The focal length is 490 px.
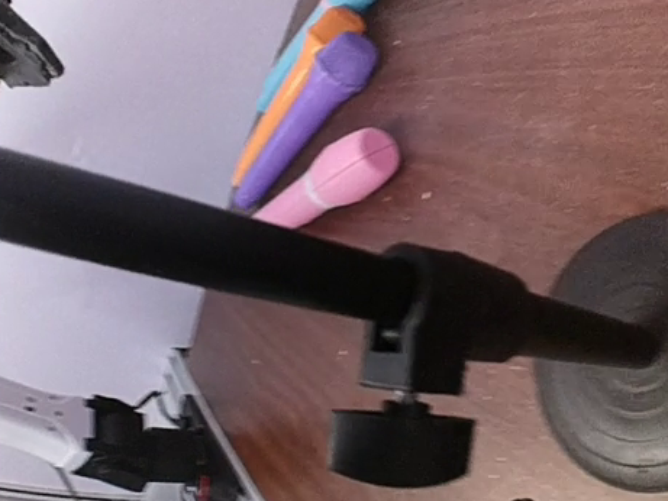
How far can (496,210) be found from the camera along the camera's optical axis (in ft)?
0.85

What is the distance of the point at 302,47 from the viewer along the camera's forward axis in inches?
17.06

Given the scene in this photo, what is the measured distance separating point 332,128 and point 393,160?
12.7 cm

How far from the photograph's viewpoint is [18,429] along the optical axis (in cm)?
35.9

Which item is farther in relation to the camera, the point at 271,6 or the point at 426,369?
the point at 271,6

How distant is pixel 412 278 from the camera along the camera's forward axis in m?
0.09

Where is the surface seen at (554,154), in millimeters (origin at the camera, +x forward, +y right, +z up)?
(234, 114, 50)

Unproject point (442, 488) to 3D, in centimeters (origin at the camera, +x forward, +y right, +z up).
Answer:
(24.2, 6.0, -13.0)

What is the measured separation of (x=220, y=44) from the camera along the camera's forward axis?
24.57 inches

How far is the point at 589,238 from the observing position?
0.21 m

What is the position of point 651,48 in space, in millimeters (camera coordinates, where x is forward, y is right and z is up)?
(192, 154, 100)

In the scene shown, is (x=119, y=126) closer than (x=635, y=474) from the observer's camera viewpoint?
No

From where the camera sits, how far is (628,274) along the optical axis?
17.3cm

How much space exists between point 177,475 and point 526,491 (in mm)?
396

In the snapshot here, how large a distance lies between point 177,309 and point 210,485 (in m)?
0.29

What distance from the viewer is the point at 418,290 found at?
0.276 feet

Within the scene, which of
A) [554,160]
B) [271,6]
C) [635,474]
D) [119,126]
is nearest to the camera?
[635,474]

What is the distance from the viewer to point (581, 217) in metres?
0.21

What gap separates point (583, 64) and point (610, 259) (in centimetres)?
11.4

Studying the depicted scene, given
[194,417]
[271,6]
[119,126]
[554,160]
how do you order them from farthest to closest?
[271,6], [119,126], [194,417], [554,160]

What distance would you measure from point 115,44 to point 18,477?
65.9cm

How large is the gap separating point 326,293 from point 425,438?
3.0 centimetres

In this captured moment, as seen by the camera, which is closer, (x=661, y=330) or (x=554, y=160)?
(x=661, y=330)
